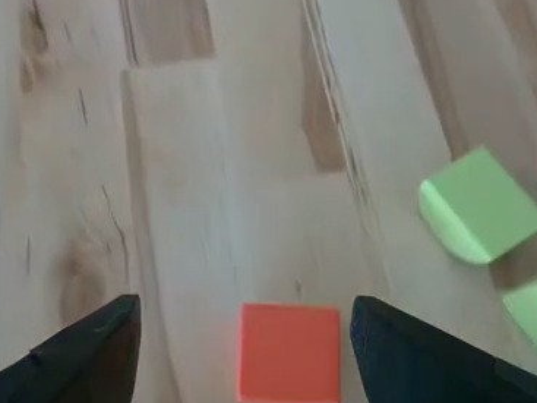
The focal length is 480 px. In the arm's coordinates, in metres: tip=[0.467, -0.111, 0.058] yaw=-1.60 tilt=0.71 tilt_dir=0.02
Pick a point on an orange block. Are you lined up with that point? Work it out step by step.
Orange block: at (288, 350)
Going straight down, the gripper lands at: (251, 342)
Error right in the image ≈ 0.011 m
Error up in the image ≈ -0.003 m
Image right, in the arm's axes = (cos(yaw), sin(yaw)) = (cos(-1.60), sin(-1.60)) = (-0.029, -1.000)
Image up, in the arm's axes = (-sin(yaw), cos(yaw)) = (1.000, -0.029)
Move = error right × image right + error up × image up = 0.011 × (-0.029, -1.000) + (-0.003) × (1.000, -0.029) = (-0.003, -0.011) m
Goal = tip + move = (0.467, -0.111) + (-0.003, -0.011) = (0.464, -0.122) m
Distance to move = √((-0.003)² + (-0.011)²) = 0.011 m
Lined up (within 0.02 m)? 0.011 < 0.02, so yes
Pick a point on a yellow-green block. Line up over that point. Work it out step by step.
Yellow-green block: at (480, 211)
Going straight down, the gripper lands at: (251, 342)
Error right in the image ≈ 0.083 m
Error up in the image ≈ 0.046 m
Image right, in the arm's axes = (cos(yaw), sin(yaw)) = (cos(-1.60), sin(-1.60)) = (-0.029, -1.000)
Image up, in the arm's axes = (-sin(yaw), cos(yaw)) = (1.000, -0.029)
Move = error right × image right + error up × image up = 0.083 × (-0.029, -1.000) + 0.046 × (1.000, -0.029) = (0.044, -0.084) m
Goal = tip + move = (0.467, -0.111) + (0.044, -0.084) = (0.511, -0.195) m
Distance to move = √(0.044² + (-0.084)²) = 0.095 m
Already lined up (within 0.02 m)? 0.095 ≥ 0.02, so no
